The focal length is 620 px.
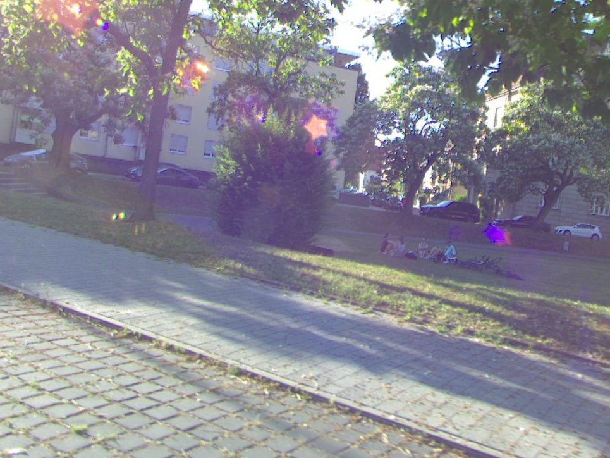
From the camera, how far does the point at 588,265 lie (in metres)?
31.8

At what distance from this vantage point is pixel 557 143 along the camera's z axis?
3626 cm

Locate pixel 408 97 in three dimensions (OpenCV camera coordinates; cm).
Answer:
(605, -738, 3577)

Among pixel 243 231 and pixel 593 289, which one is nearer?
pixel 243 231

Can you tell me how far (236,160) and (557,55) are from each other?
29.1 feet

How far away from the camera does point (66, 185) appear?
1144 inches

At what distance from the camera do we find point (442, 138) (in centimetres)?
3866

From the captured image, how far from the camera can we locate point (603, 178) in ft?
123

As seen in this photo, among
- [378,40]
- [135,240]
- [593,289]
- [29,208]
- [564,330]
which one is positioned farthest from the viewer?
[593,289]

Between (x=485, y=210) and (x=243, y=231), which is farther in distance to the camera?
(x=485, y=210)

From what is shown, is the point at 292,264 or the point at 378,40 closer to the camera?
the point at 378,40

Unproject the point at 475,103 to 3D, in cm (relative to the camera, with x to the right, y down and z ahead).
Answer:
(213, -152, 757)

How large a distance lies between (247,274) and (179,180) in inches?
1286

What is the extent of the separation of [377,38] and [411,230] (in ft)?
108

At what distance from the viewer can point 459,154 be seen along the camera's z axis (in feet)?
123

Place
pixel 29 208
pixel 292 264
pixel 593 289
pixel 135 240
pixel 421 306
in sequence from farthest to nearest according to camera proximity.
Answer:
pixel 593 289
pixel 29 208
pixel 135 240
pixel 292 264
pixel 421 306

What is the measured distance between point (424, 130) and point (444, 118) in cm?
410

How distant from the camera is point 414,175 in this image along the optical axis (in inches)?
1752

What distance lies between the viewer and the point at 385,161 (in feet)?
140

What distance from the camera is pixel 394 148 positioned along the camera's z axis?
1452 inches

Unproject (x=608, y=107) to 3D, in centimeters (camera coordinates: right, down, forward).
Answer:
(341, -130, 661)

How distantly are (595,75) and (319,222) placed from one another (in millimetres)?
7959

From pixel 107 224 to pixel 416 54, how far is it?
291 inches
